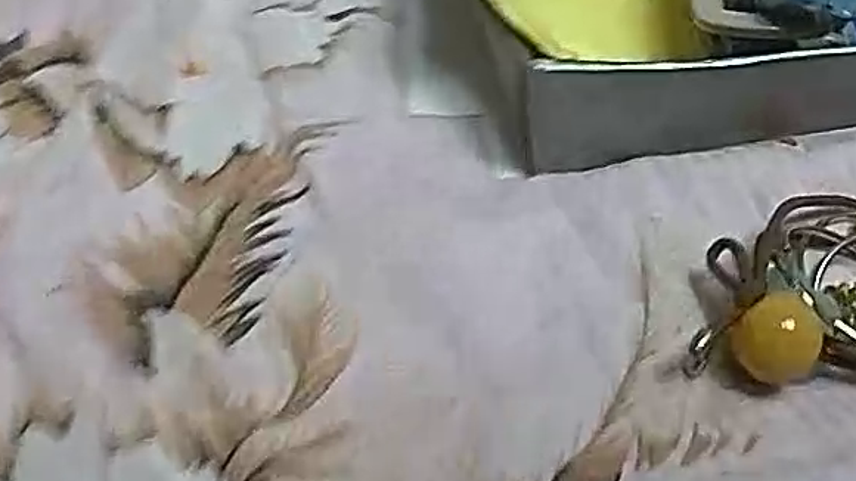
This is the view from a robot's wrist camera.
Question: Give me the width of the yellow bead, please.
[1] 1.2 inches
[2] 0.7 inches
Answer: 2

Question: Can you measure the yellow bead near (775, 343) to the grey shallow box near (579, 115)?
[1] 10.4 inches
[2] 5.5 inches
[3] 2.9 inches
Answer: 3

